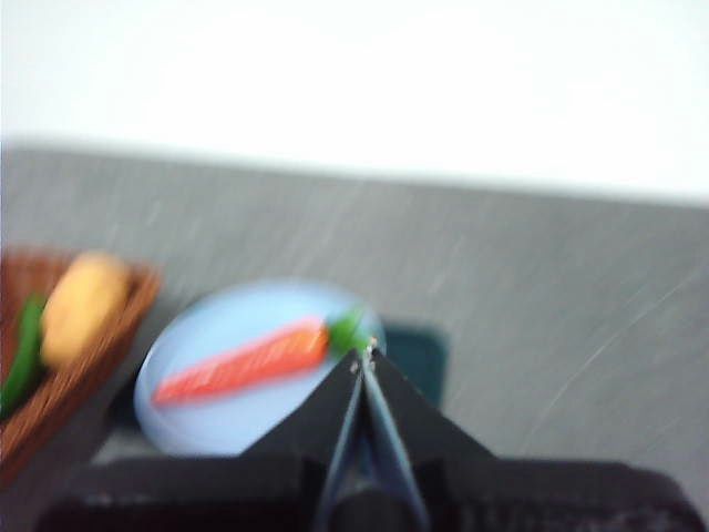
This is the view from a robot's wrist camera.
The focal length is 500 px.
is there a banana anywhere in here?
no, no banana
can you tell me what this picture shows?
a blurry view past a dark gripper of an orange carrot with a green top on a pale blue plate, next to a brown basket holding a yellow item and a green one on a gray surface.
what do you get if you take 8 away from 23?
15
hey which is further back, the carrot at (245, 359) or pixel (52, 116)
pixel (52, 116)
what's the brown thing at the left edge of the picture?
it looks like a brown woven basket.
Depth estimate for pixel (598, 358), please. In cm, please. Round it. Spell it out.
forty-seven centimetres
